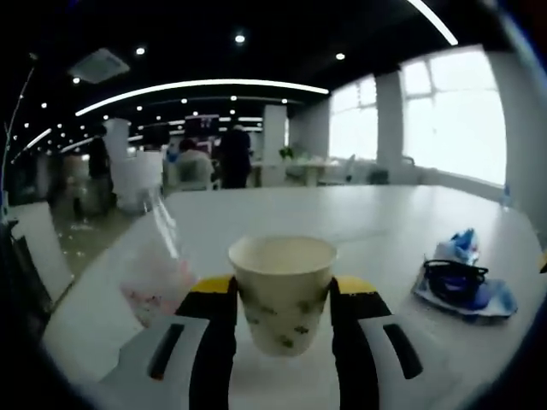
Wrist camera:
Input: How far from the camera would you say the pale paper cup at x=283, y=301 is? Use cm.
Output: 8.1 centimeters
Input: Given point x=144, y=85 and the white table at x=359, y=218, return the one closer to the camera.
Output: The white table at x=359, y=218
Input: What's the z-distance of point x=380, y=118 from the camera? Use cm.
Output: 260.2 centimeters
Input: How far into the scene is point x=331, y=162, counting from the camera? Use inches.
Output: 129.6 inches
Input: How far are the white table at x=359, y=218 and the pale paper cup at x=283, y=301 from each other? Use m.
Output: 0.467 meters
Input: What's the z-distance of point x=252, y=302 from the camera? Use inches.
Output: 3.5 inches
